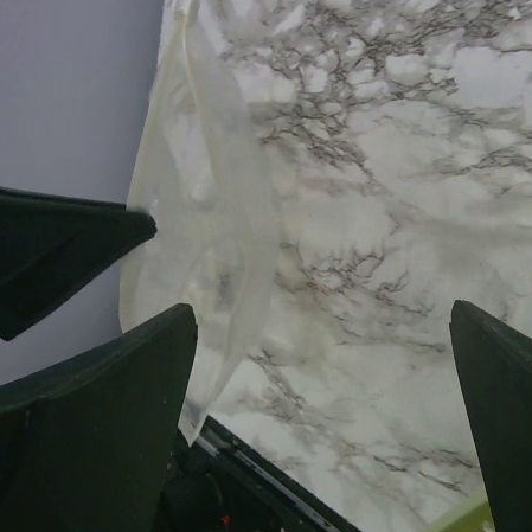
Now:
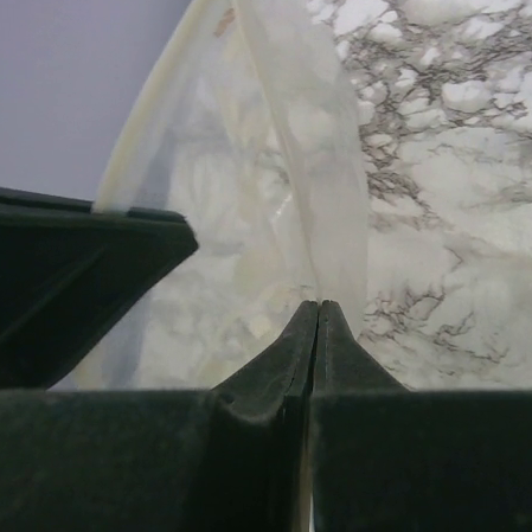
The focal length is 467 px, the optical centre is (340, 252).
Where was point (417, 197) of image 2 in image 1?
[363, 165]
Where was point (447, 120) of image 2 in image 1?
[389, 92]
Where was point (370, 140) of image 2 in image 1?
[323, 108]
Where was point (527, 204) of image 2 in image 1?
[454, 176]
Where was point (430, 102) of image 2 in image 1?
[375, 73]
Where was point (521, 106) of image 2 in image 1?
[453, 82]
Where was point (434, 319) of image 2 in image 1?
[376, 277]
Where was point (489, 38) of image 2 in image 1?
[428, 12]
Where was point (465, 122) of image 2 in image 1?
[404, 95]
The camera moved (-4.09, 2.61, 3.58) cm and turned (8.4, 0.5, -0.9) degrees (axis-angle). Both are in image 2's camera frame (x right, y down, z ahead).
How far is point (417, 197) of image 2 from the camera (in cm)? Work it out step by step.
In image 1: (363, 165)
Lens distortion: small
Without the rotation = (363, 165) rotated by (-8.4, -0.5, 0.9) degrees = (359, 235)
Parallax in x = 359 - 417 = -58 px
Pixels from centre = 359 - 340 = 19 px
Depth = (focal length · move right - pixels from centre · move ahead) / parallax = (467 · (-4.09) - 19 · 3.58) / (-58) = (-1910.03 - 68.02) / (-58) = -1978.05 / (-58) = 34.1 cm
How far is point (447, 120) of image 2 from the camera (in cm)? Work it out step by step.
In image 1: (389, 92)
Lens distortion: small
Without the rotation = (389, 92) rotated by (-8.4, -0.5, 0.9) degrees = (385, 166)
Parallax in x = 385 - 447 = -62 px
Pixels from centre = 385 - 340 = 45 px
Depth = (focal length · move right - pixels from centre · move ahead) / parallax = (467 · (-4.09) - 45 · 3.58) / (-62) = (-1910.03 - 161.1) / (-62) = -2071.13 / (-62) = 33.4 cm
